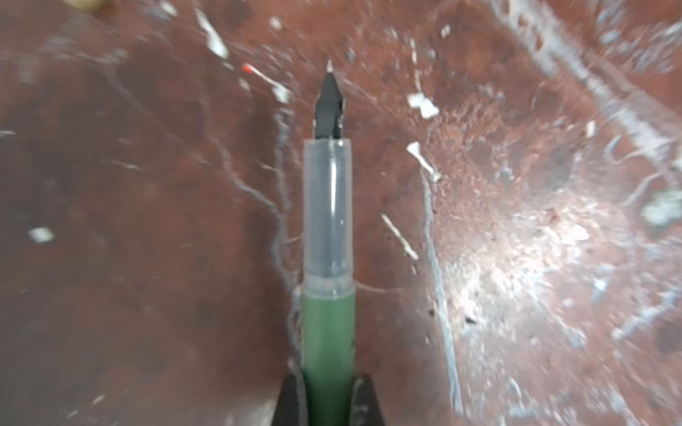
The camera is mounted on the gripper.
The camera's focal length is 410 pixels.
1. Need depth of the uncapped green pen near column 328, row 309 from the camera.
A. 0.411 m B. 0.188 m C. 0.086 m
C
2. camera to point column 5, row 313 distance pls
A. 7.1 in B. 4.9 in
B
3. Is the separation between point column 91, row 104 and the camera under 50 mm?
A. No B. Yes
A
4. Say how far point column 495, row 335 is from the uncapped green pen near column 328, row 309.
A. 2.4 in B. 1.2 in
A
